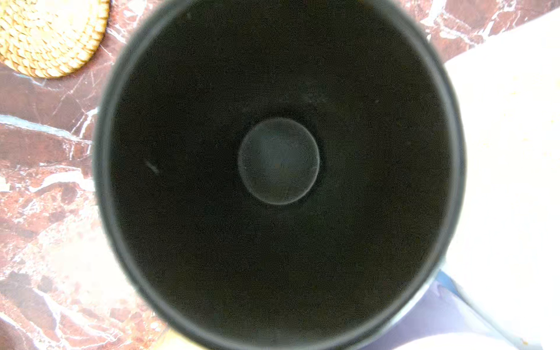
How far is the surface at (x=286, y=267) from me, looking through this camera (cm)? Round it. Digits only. 9
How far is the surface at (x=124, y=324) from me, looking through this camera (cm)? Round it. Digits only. 18
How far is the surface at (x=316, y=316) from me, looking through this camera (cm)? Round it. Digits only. 6
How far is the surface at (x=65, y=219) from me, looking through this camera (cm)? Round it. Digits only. 16
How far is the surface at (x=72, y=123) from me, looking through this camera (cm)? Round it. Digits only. 15
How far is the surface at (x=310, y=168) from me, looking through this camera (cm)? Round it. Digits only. 15
